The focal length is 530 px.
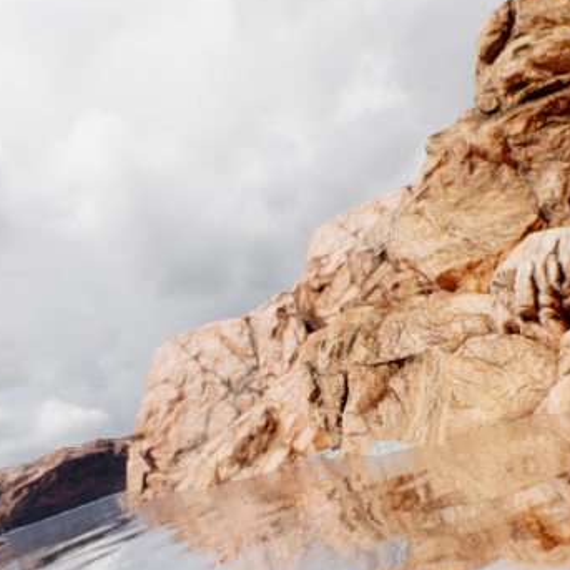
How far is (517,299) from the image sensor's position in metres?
43.3

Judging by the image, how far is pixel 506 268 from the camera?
45219mm

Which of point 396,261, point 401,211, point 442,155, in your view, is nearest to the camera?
point 442,155

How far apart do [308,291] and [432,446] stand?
136 ft

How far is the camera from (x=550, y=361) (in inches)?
1649

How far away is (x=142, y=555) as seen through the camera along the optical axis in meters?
35.5

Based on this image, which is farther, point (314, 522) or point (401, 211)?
point (401, 211)

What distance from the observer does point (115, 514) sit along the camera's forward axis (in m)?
75.4

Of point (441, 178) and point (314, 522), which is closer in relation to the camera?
point (314, 522)

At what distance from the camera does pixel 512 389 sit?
41040mm

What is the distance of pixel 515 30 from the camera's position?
44724 millimetres

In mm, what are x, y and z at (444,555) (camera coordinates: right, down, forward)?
(5459, 9242, 16520)

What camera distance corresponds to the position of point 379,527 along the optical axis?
22.5 meters

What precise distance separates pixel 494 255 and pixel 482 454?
2516 centimetres

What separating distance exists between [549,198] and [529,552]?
38712 millimetres

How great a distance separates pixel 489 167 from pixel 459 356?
18.4 meters

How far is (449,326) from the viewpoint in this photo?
5077 centimetres

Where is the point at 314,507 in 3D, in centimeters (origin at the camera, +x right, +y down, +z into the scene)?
(193, 1416, 3170)

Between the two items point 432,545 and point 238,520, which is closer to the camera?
point 432,545

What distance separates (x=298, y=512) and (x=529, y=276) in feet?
85.9

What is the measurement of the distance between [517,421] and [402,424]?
12.1 meters

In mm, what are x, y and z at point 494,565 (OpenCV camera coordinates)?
(6293, 8410, 14364)

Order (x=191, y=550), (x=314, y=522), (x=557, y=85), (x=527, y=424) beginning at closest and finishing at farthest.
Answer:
(x=314, y=522) → (x=191, y=550) → (x=527, y=424) → (x=557, y=85)
